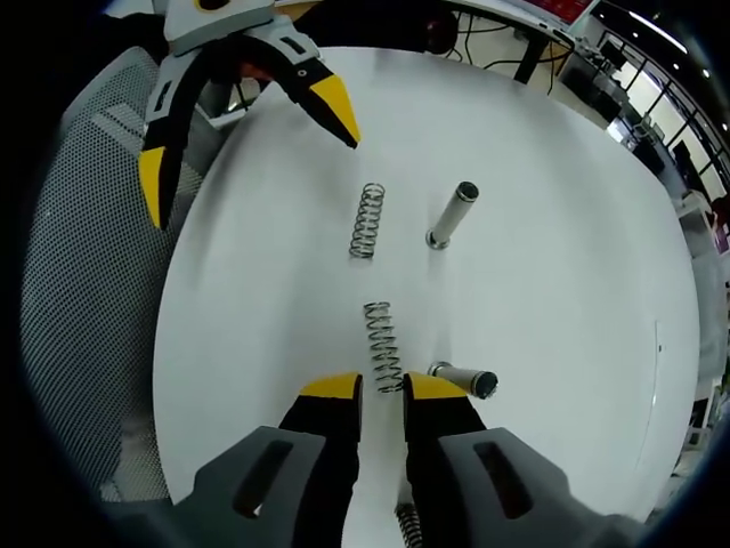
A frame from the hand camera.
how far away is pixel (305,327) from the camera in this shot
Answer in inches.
around 5.3 inches

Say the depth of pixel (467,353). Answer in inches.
around 5.3 inches

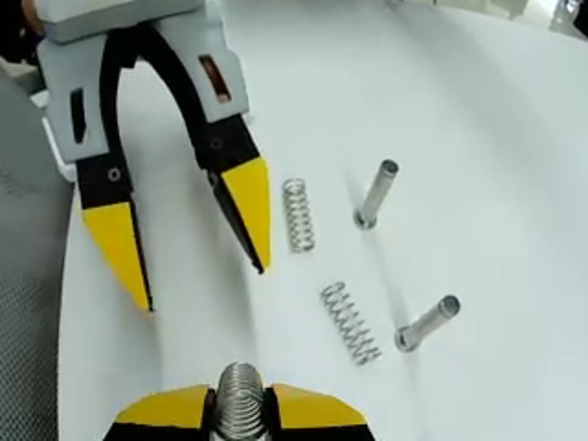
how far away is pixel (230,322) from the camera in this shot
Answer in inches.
around 8.6 inches

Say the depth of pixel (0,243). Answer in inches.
around 8.0 inches

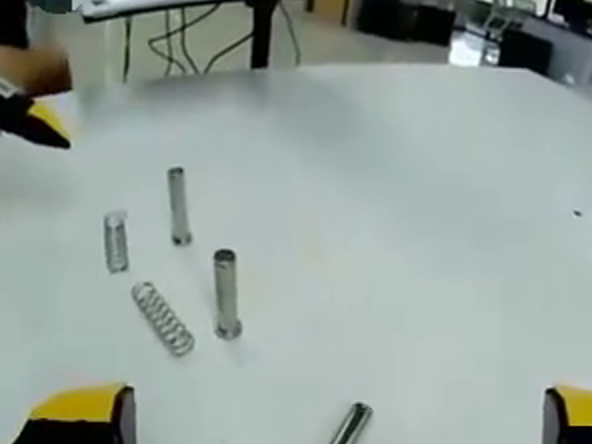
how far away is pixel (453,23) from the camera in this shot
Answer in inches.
around 174.5 inches

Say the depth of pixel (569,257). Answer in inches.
around 12.8 inches

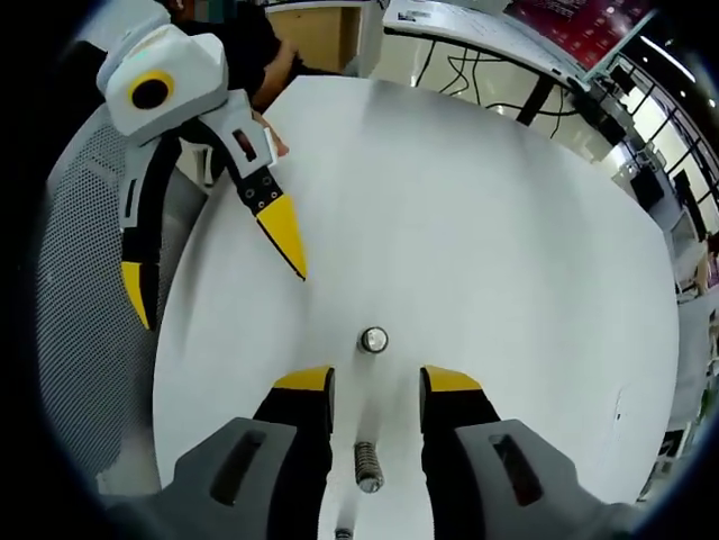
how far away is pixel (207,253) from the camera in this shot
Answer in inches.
around 7.2 inches

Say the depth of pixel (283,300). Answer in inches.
around 6.9 inches

